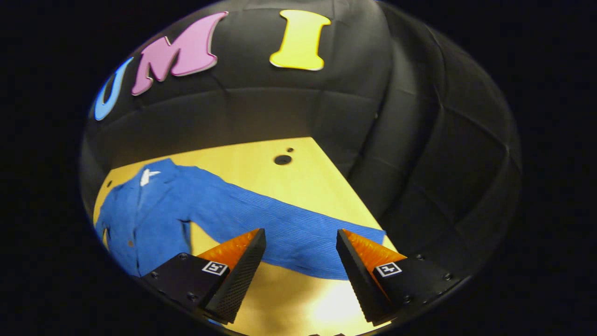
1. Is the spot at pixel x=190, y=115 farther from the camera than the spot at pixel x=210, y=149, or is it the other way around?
the spot at pixel x=210, y=149
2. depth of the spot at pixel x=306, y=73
359 mm
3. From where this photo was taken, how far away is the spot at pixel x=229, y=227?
231 mm
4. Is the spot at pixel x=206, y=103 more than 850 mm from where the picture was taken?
no
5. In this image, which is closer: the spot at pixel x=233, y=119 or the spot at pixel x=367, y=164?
the spot at pixel x=233, y=119
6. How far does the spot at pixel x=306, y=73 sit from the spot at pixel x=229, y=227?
491 mm
